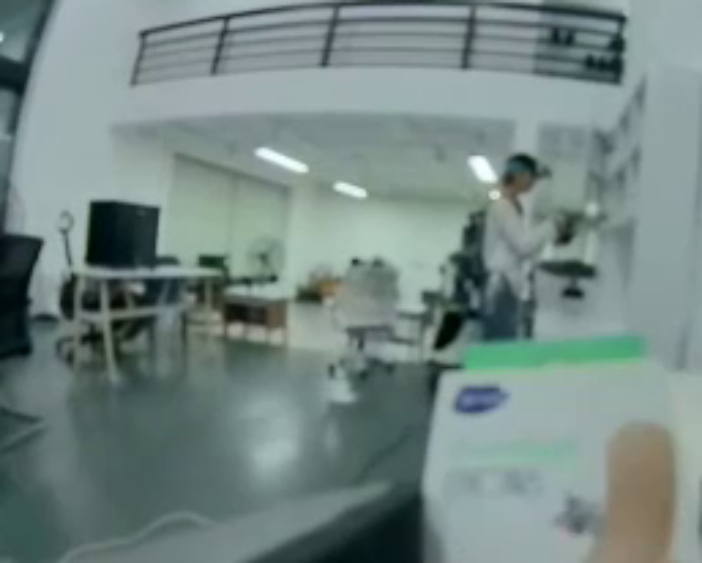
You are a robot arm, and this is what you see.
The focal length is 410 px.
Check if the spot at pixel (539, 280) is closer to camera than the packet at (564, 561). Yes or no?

no

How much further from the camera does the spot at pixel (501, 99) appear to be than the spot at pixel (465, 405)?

approx. 3.23 metres

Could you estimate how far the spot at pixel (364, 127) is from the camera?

approx. 4.31 metres

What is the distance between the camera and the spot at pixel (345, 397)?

approx. 2.96 metres

